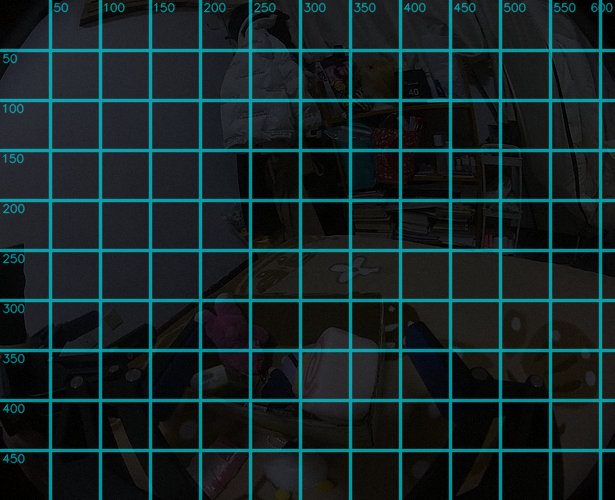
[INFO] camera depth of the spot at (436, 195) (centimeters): 101.1
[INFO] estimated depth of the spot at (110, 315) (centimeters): 85.8
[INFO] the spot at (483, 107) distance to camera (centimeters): 76.0
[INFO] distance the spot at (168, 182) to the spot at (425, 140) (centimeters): 130.9
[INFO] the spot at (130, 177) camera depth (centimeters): 87.1
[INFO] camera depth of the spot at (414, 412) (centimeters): 21.0
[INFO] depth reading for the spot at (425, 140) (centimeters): 95.8
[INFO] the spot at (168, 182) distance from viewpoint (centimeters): 103.4
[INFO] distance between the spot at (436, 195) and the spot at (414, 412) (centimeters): 106.2
